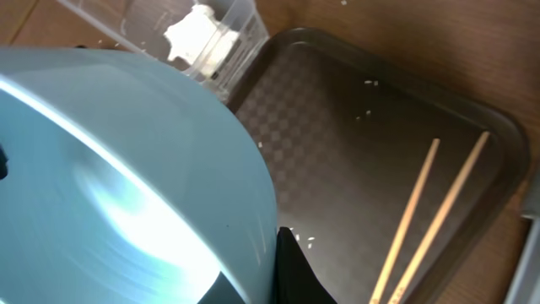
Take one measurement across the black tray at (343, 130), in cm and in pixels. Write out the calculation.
Physical size ~ 30.4 cm
Edge pixels: (240, 82), (473, 243)
Size in the image = sqrt((473 - 240)**2 + (243 - 82)**2) = 283 px
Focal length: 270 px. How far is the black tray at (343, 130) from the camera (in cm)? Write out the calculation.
Distance = focal length * physical size / size in the image = 270 * 30.4 / 283 = 29.0 cm
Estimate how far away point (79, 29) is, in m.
0.521
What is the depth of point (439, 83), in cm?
28.6
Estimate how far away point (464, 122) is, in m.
0.267
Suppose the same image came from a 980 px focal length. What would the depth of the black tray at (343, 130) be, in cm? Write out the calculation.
Distance = focal length * physical size / size in the image = 980 * 30.4 / 283 = 105.3 cm
